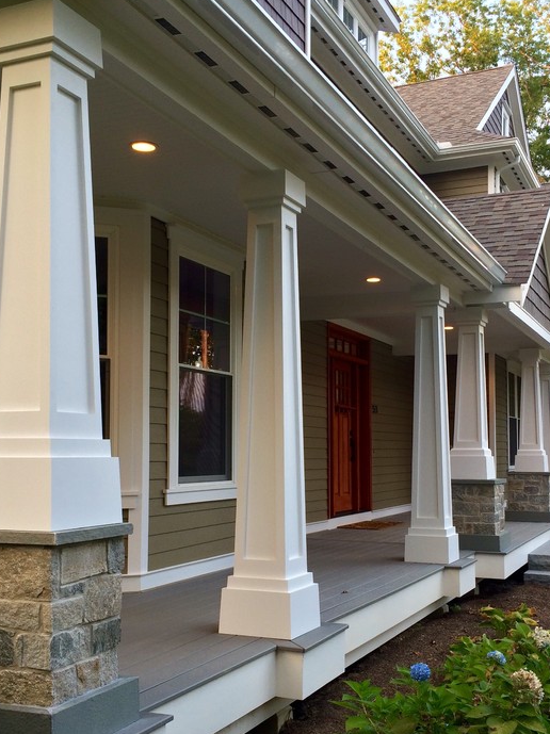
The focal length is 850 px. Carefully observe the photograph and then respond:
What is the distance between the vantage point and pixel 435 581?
7.15 metres

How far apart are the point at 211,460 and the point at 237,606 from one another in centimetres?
234

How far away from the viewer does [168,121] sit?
13.7 ft

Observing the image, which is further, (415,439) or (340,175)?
(415,439)

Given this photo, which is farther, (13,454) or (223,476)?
(223,476)

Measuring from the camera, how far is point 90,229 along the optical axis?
303cm

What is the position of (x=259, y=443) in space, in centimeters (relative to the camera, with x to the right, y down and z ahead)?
(-8, 41, 453)

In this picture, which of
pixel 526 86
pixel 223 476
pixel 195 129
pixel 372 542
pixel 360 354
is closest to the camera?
pixel 195 129

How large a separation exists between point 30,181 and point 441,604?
5754 millimetres

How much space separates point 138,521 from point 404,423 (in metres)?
8.58

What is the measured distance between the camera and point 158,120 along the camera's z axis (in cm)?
419

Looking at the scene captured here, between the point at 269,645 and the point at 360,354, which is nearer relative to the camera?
the point at 269,645

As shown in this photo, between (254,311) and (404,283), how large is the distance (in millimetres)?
3647

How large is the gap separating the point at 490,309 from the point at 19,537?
273 inches

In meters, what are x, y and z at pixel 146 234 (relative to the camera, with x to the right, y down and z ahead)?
(-0.86, -0.88, 5.77)

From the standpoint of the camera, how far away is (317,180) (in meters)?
5.12

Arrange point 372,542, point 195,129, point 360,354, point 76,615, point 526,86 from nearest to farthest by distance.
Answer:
point 76,615 < point 195,129 < point 372,542 < point 360,354 < point 526,86

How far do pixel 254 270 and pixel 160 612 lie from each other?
206cm

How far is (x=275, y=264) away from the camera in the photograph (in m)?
4.59

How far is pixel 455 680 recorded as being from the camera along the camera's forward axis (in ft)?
13.1

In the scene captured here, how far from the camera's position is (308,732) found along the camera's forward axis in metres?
4.52

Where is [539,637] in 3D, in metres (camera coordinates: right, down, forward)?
(1.50, 1.53, 4.76)

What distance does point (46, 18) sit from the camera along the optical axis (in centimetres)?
291
